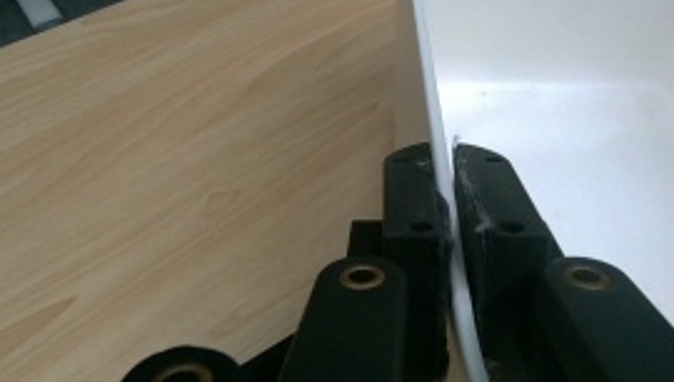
> Please determine how far apart the thin white bin wall located at x=665, y=126 and the surface at x=453, y=63 are. Reply in plain English.
approx 11.6 cm
> Please verify whether the lens is less than 20 cm from the thin white bin wall located at x=665, y=126.
No
> Please tell me the depth of the surface at x=385, y=43 as seen from the camera. Reply in plain English.
Around 34.0 cm.
> Between the surface at x=385, y=43 and the surface at x=585, y=81, what's the distance? Reply in plain English.
It's about 12.4 cm.
> Guess how far the surface at x=453, y=63 is from the lens. Reply in plain English.
The surface at x=453, y=63 sits about 28.8 cm away.
